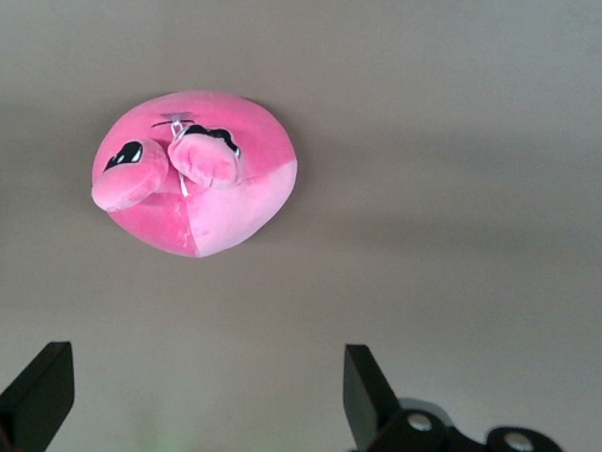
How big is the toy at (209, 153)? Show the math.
Actual span ≈ 16.1 cm
Endpoints: (131, 232), (258, 105)
Span in pixels = √((258 - 131)² + (232 - 105)²) = 180 px
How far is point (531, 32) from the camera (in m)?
0.440
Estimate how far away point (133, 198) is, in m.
0.314
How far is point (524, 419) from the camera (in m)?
0.589
